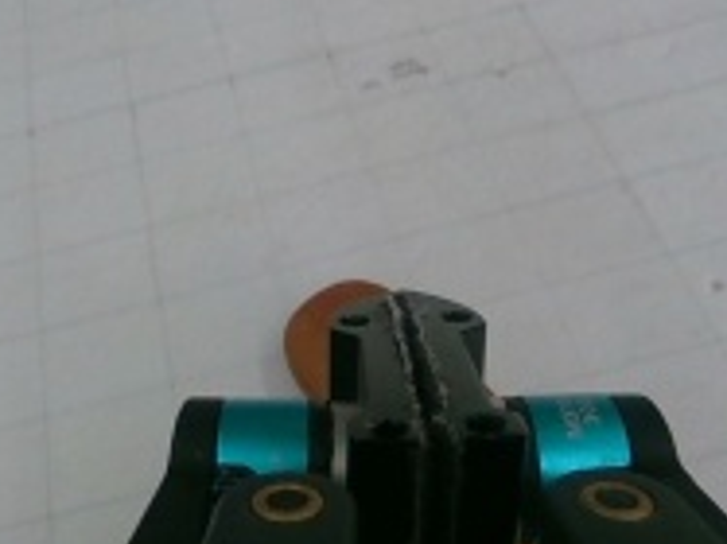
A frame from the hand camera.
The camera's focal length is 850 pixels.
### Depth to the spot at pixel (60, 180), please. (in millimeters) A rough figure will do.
185

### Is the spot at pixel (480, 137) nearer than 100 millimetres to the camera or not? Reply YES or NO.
NO

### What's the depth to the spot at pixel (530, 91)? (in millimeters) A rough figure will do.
190

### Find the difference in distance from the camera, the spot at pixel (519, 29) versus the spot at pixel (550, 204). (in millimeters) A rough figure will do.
33

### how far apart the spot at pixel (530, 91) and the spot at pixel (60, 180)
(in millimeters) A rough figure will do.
105

